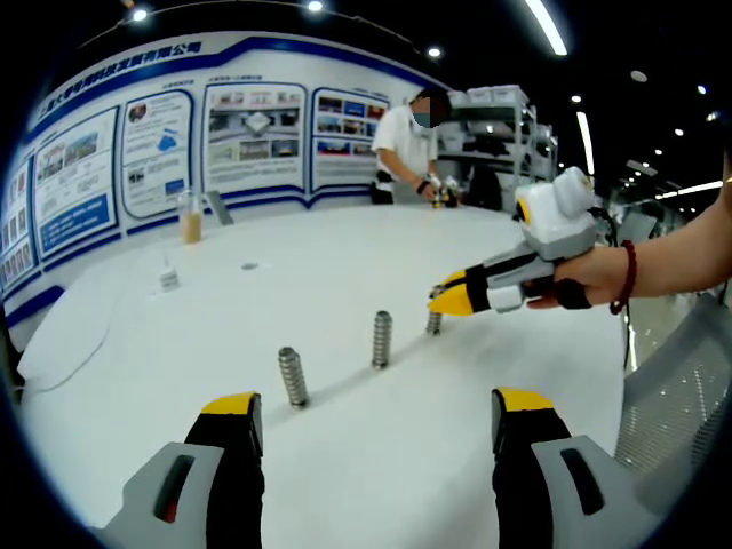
Operator: depth check: the point at (x=549, y=327) beyond the point at (x=254, y=415)? Reply YES or NO.
Robot: YES.
Operator: If you measured from the camera, would the point at (x=275, y=140) or the point at (x=199, y=359) be closer?
Robot: The point at (x=199, y=359).
Operator: How far is the point at (x=561, y=211) from where the picture was taken, in m?
Robot: 0.150 meters.
Operator: What's the depth to the point at (x=388, y=336), in m?
Robot: 0.208 meters.
